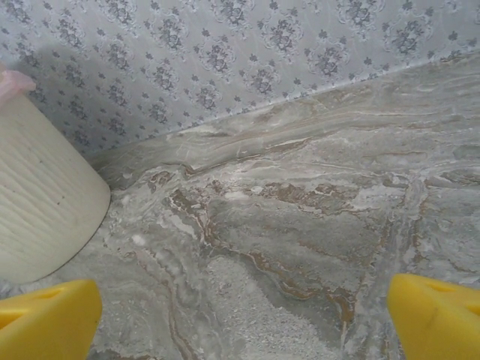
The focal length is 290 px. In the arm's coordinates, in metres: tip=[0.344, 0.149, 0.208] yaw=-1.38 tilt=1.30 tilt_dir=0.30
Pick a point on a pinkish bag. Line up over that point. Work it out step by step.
Pinkish bag: at (16, 82)
Where the gripper would land: below the image
Error right in the image ≈ -0.295 m
Error up in the image ≈ 0.326 m
Image right, in the arm's axes = (cos(yaw), sin(yaw)) = (cos(-1.38), sin(-1.38)) = (0.190, -0.982)
Image up, in the arm's axes = (-sin(yaw), cos(yaw)) = (0.982, 0.190)
Move = error right × image right + error up × image up = -0.295 × (0.190, -0.982) + 0.326 × (0.982, 0.190) = (0.264, 0.352) m
Target = tip + move = (0.344, 0.149) + (0.264, 0.352) = (0.608, 0.501) m
Length of the move = √(0.264² + 0.352²) = 0.440 m
Already lined up (within 0.02 m)? 0.440 ≥ 0.02, so no
